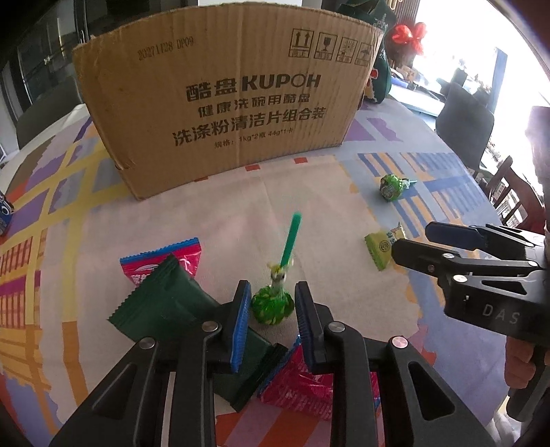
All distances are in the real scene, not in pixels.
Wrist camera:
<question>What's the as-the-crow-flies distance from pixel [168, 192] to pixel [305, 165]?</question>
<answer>I get 0.133 metres.</answer>
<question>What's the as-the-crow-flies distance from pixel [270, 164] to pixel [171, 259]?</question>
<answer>I get 0.138 metres.</answer>
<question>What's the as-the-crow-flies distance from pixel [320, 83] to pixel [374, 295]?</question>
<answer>I get 0.171 metres.</answer>
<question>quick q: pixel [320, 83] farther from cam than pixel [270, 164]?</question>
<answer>Nope.</answer>
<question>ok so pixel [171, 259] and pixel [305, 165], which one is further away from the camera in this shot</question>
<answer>It would be pixel [305, 165].</answer>
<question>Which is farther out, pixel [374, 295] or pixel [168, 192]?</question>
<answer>Pixel [168, 192], I'd say.</answer>
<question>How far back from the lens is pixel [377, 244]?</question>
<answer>The camera is 0.156 metres from pixel [377, 244].</answer>
